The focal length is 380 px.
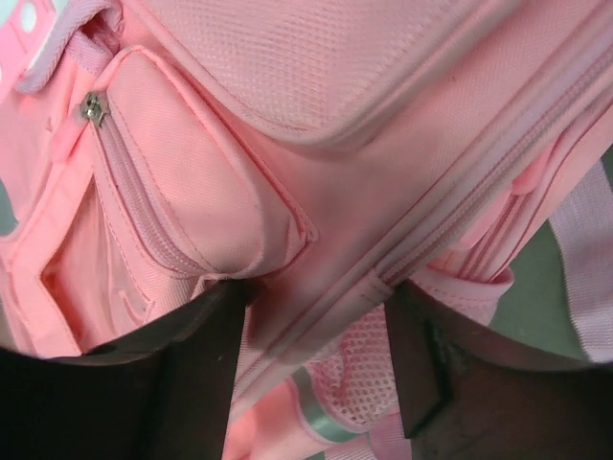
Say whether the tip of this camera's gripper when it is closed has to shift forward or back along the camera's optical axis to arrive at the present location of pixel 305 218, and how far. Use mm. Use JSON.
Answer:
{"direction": "back", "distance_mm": 42}

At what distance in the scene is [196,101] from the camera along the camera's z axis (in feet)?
0.364

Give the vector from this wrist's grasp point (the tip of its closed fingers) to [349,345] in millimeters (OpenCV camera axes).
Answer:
(13, 22, -16)

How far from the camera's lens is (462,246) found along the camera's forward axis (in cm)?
12.2

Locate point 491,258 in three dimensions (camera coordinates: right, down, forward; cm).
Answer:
(6.1, 0.9, 12.6)

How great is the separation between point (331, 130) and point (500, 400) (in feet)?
0.217

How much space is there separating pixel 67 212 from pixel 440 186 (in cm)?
15.2

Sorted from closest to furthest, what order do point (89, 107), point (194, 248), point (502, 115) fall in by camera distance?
point (502, 115)
point (194, 248)
point (89, 107)

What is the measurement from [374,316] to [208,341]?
0.061 m

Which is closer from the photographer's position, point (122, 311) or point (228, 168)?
point (228, 168)

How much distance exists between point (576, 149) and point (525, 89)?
43 mm

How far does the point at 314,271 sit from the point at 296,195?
2.2 cm

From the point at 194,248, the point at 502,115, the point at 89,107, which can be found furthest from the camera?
the point at 89,107

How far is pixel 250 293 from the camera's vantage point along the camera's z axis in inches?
4.92

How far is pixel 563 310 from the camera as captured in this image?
0.172 meters

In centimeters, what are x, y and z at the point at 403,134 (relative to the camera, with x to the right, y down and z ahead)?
(2.3, -2.4, 9.4)

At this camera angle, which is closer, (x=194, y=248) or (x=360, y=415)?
(x=194, y=248)

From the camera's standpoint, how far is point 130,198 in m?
0.117

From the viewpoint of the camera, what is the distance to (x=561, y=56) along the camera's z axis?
0.086 meters

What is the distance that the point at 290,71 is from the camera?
94 millimetres

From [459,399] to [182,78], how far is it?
11.3cm

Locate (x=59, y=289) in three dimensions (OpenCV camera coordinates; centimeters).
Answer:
(-12.4, 2.9, 18.3)

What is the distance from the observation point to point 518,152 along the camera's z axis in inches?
3.69

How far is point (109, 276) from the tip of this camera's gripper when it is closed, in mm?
86

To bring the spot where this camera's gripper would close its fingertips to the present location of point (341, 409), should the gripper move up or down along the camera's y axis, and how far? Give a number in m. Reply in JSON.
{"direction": "down", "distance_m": 0.045}

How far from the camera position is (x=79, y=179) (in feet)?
0.491
